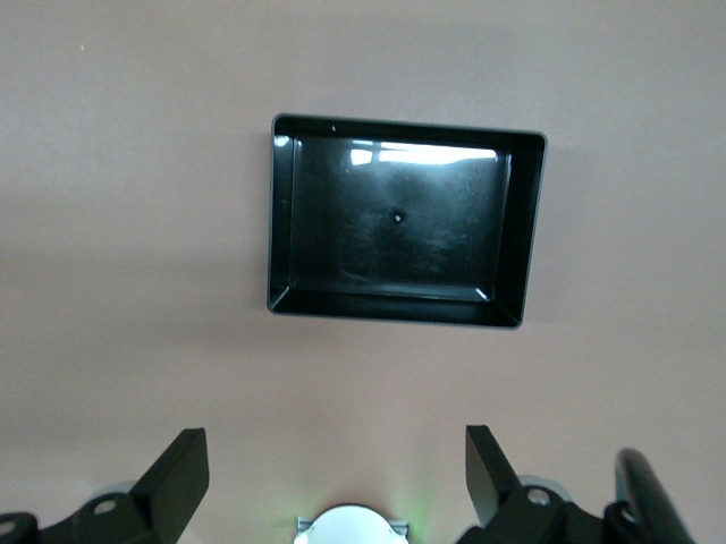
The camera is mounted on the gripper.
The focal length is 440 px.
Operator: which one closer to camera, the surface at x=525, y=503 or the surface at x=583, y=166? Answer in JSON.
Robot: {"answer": "surface at x=525, y=503"}
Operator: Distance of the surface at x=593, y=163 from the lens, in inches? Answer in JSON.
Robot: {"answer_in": 23.8}
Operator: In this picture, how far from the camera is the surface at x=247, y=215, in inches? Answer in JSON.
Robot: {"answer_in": 24.7}
